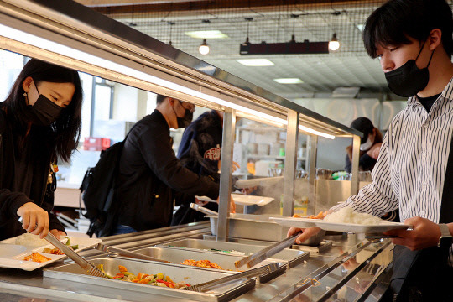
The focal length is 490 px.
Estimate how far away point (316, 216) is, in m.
2.09
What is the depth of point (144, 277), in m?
1.62
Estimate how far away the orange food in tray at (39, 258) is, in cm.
155.8
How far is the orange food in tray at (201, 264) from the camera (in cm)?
188.8
